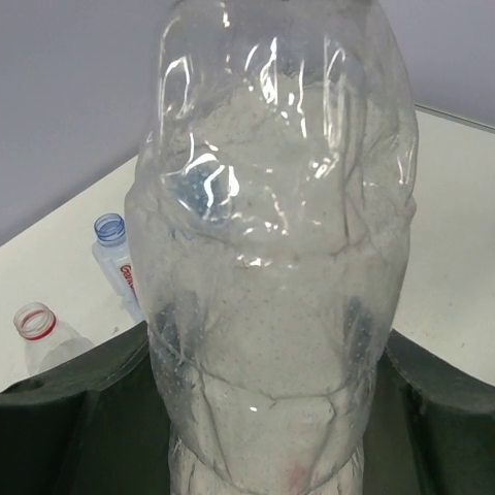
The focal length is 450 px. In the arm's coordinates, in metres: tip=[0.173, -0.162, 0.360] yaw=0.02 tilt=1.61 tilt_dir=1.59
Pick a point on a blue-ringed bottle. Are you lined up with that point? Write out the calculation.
Blue-ringed bottle: pixel (112, 249)
Going straight down, the gripper lands at: (271, 303)
Offset right in the image: about -0.186 m
Offset up in the image: about 0.212 m
Image right, in the arm's axes = (cos(yaw), sin(yaw)) = (cos(0.02), sin(0.02)) = (1.000, 0.020)
Image up, in the arm's axes = (-sin(yaw), cos(yaw)) = (-0.020, 1.000)
Move = offset right * image right + offset up * image up = -0.186 * (1.000, 0.020) + 0.212 * (-0.020, 1.000) = (-0.190, 0.208) m
New position = tip + move = (0.173, -0.162) + (-0.190, 0.208) = (-0.017, 0.046) m
Length of the move = sqrt((-0.190)^2 + 0.208^2) = 0.282 m
Lined up (within 0.02 m)? 0.282 >= 0.02, so no
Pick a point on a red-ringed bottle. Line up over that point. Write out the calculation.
Red-ringed bottle: pixel (39, 328)
Going straight down, the gripper lands at: (271, 303)
Offset right in the image: about -0.228 m
Offset up in the image: about 0.122 m (measured in the arm's xy plane; from this camera angle, the point appears below the landing spot)
Image right, in the arm's axes = (cos(yaw), sin(yaw)) = (cos(0.02), sin(0.02)) = (1.000, 0.020)
Image up, in the arm's axes = (-sin(yaw), cos(yaw)) = (-0.020, 1.000)
Move = offset right * image right + offset up * image up = -0.228 * (1.000, 0.020) + 0.122 * (-0.020, 1.000) = (-0.230, 0.117) m
New position = tip + move = (0.173, -0.162) + (-0.230, 0.117) = (-0.057, -0.045) m
Length of the move = sqrt((-0.230)^2 + 0.117^2) = 0.258 m
Lined up to begin with (within 0.02 m)? 0.258 >= 0.02, so no
